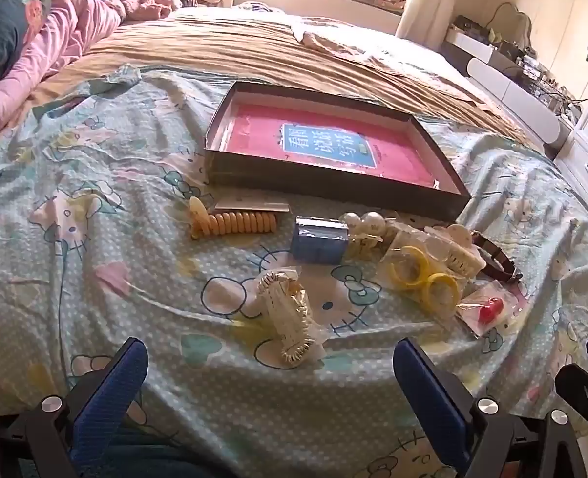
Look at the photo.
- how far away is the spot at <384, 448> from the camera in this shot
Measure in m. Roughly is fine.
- ~0.18 m
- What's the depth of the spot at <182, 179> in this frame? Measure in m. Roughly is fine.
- ~0.29 m
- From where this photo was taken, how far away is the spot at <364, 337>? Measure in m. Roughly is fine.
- ~0.21 m
